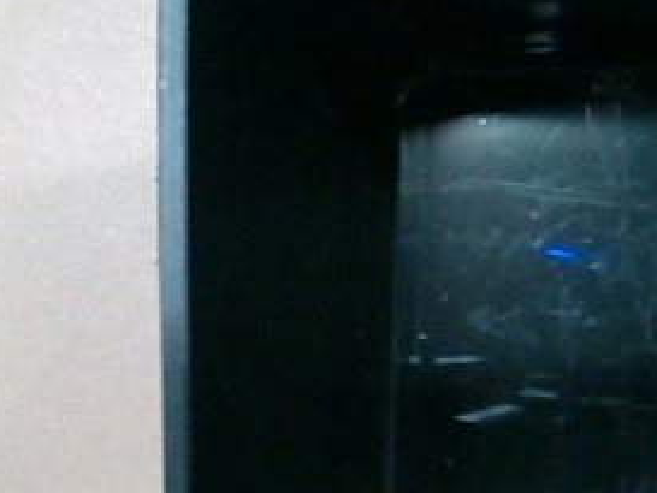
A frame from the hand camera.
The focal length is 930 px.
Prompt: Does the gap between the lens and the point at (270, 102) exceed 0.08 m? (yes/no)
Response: Yes

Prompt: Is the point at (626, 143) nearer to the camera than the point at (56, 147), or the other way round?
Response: point at (626, 143)

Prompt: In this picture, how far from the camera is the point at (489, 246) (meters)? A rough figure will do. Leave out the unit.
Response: 0.20

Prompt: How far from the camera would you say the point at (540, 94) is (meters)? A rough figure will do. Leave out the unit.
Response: 0.20

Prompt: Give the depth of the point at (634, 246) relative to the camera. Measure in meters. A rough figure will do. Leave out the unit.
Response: 0.20

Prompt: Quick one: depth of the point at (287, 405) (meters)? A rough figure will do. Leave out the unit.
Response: 0.15

